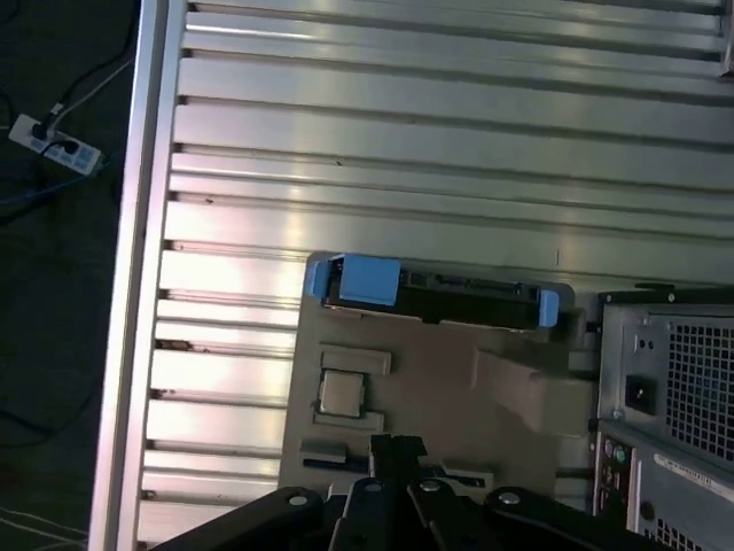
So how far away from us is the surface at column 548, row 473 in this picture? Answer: about 35.9 cm
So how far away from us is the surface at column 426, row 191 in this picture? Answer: about 37.4 cm
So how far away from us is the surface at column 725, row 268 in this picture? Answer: about 37.6 cm
